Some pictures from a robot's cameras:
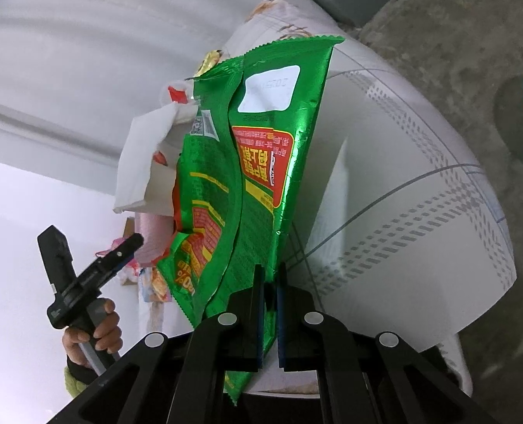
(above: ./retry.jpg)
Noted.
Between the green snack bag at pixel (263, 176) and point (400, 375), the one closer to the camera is point (400, 375).
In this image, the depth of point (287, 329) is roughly 0.074 m.
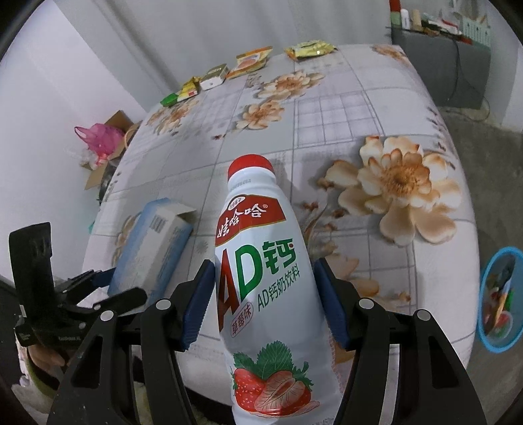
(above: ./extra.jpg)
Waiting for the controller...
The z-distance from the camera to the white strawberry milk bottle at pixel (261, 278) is 0.090 m.
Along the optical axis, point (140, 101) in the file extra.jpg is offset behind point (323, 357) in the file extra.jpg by 0.873 m.
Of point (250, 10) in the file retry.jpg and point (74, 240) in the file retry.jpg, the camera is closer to point (250, 10) in the file retry.jpg.
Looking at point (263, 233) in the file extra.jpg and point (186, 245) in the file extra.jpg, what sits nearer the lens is point (263, 233) in the file extra.jpg.
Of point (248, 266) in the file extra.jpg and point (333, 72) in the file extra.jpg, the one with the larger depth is point (333, 72) in the file extra.jpg.
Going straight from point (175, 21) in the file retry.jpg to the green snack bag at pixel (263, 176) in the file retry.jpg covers 1.087 m.
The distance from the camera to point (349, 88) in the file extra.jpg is 0.207 m.
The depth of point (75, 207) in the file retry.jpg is 1.137 m.
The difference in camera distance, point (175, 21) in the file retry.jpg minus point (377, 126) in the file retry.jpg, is 0.633 m.
